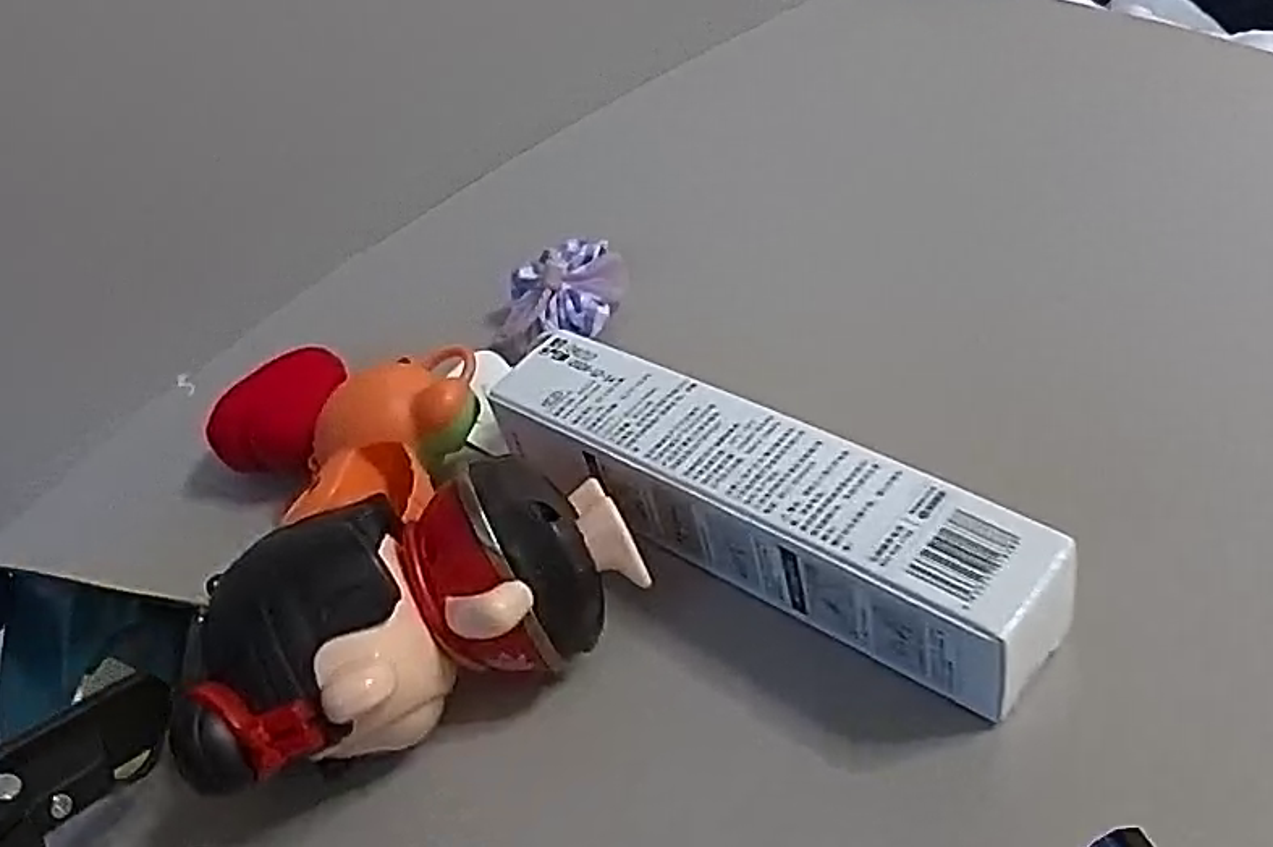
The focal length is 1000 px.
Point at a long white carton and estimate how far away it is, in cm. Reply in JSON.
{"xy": [791, 501], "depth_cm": 18.7}
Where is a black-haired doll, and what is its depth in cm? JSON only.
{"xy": [400, 623], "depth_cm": 17.7}
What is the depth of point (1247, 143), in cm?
27.4
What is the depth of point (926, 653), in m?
0.176
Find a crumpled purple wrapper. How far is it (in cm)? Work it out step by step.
Position in the image: (563, 288)
Edges: (499, 313), (622, 275)
Size in the image = √((622 − 499)² + (313 − 275)²) = 129 px
Actual size ≈ 3.9 cm
Depth = focal length × actual size ÷ size in the image = 1000 × 3.9 ÷ 129 = 30.2 cm
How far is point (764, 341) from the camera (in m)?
0.265
